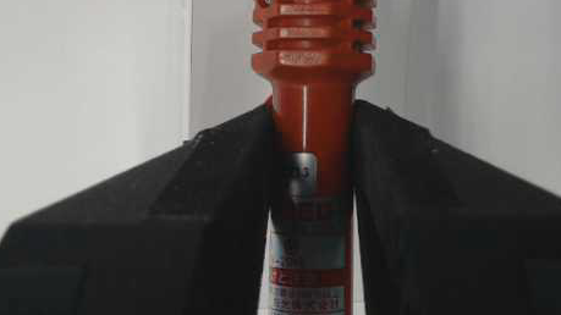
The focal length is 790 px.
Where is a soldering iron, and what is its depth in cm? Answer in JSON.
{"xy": [308, 86], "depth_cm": 15.0}
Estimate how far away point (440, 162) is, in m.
0.108
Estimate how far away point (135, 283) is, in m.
0.074
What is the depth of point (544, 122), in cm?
23.4
